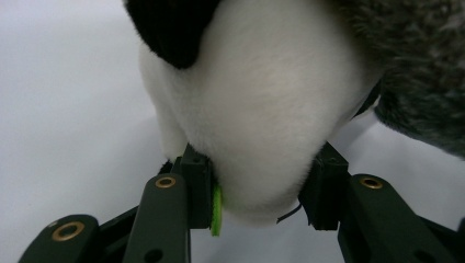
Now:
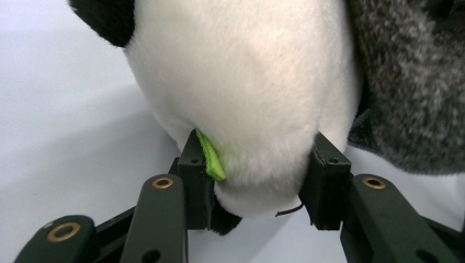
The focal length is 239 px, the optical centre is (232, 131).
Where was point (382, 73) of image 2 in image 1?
moved
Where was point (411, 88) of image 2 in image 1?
moved
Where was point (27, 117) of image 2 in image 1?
[20, 143]
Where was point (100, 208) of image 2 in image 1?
hidden
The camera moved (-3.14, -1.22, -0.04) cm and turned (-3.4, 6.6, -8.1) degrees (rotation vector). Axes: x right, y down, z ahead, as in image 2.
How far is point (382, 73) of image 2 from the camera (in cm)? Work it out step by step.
Same point in image 1: it moved, so can't triangulate
Estimated depth ≈ 11.2 cm
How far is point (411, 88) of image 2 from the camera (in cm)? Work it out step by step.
Same point in image 1: it moved, so can't triangulate
Estimated depth ≈ 10.8 cm
